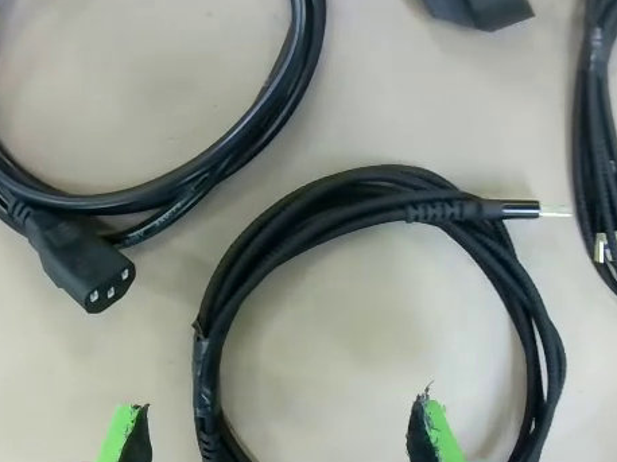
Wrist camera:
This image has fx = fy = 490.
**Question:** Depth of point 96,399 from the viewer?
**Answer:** 19.1 cm from the camera.

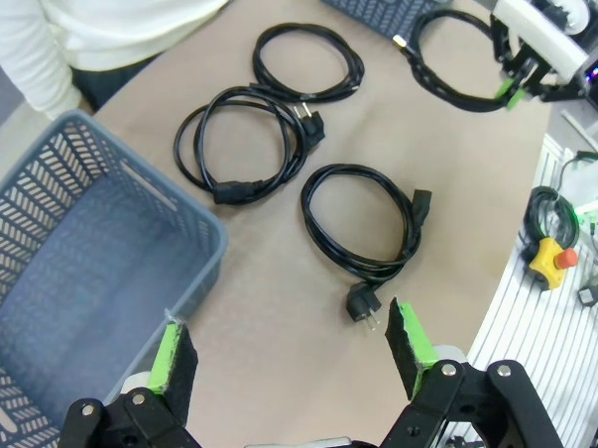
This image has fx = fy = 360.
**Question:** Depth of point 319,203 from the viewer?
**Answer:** 44.3 cm from the camera.

